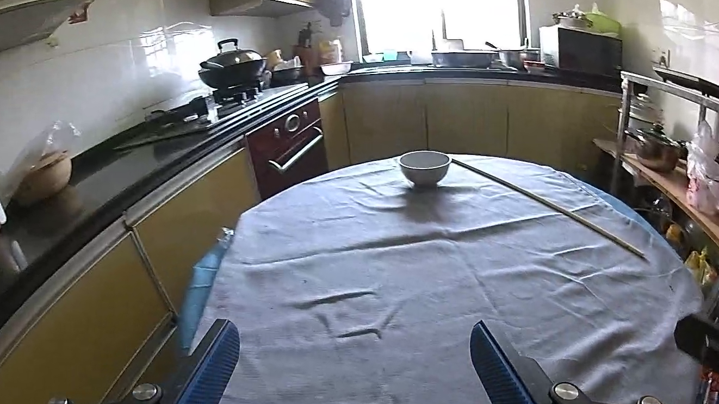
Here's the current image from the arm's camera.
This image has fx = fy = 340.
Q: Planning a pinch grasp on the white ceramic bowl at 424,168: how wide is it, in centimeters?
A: ~10.3cm
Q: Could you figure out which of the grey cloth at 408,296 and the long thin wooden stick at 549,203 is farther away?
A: the long thin wooden stick
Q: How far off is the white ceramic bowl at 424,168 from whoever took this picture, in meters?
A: ~0.669m
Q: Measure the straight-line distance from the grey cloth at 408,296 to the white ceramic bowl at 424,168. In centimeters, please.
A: ~32.9cm
